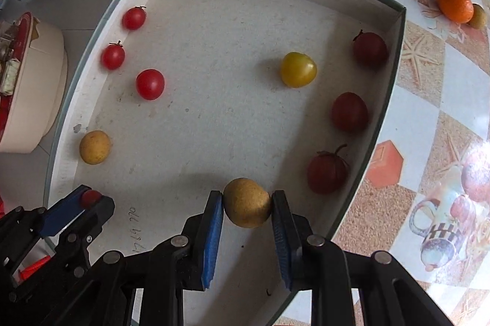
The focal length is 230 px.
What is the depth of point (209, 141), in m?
0.15
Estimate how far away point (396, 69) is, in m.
0.10
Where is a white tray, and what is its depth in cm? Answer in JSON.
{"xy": [225, 14], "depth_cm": 15.3}
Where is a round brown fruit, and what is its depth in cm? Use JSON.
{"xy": [246, 201], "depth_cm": 10.7}
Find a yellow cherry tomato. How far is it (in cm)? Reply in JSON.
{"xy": [297, 68], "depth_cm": 12.3}
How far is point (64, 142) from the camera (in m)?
0.15
